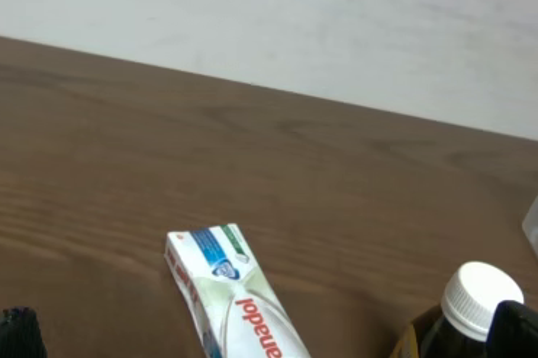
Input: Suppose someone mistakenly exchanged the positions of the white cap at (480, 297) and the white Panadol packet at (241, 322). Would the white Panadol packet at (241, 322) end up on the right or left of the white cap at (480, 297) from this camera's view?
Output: right
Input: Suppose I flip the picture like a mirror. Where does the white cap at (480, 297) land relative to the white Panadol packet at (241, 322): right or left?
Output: left
